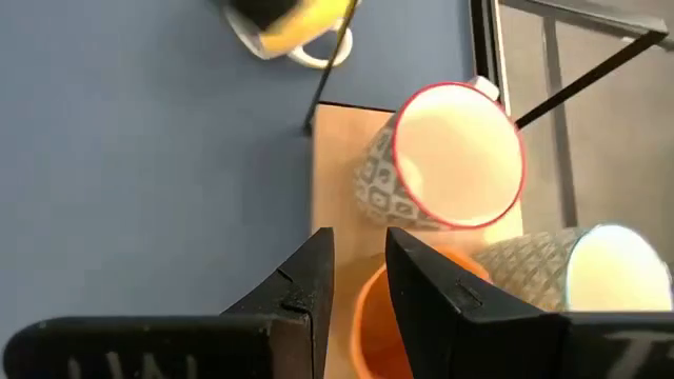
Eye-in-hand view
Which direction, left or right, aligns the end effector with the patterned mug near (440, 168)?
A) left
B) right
B

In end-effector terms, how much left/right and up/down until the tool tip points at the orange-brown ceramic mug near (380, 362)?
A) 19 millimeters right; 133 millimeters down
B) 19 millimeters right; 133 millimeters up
A

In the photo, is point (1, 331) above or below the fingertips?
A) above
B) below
B

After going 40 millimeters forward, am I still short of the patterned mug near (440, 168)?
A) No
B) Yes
B

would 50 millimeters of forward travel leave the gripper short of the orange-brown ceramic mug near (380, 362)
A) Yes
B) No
A

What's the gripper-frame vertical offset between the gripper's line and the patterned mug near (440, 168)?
1 millimeter up.

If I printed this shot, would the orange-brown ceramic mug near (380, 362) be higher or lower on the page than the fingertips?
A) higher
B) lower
B

